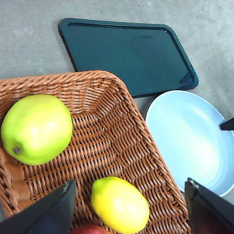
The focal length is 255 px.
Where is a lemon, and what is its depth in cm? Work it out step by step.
Position in the image: (119, 203)
Edges: (95, 181), (143, 228)
Span in pixels = sqrt((143 - 95)^2 + (228 - 181)^2) = 67 px
Real span ≈ 7.8 cm
Depth = focal length * real span / span in pixels = 255 * 7.8 / 67 = 29.7 cm
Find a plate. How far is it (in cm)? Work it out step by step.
Position in the image: (189, 141)
Edges: (169, 91), (224, 195)
Span in pixels = sqrt((224 - 169)^2 + (195 - 91)^2) = 118 px
Real span ≈ 20.2 cm
Depth = focal length * real span / span in pixels = 255 * 20.2 / 118 = 43.7 cm
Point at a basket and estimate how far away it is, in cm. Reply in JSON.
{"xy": [115, 124], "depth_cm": 37.6}
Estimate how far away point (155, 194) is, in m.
0.346
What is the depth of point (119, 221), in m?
0.285
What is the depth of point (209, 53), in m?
0.634
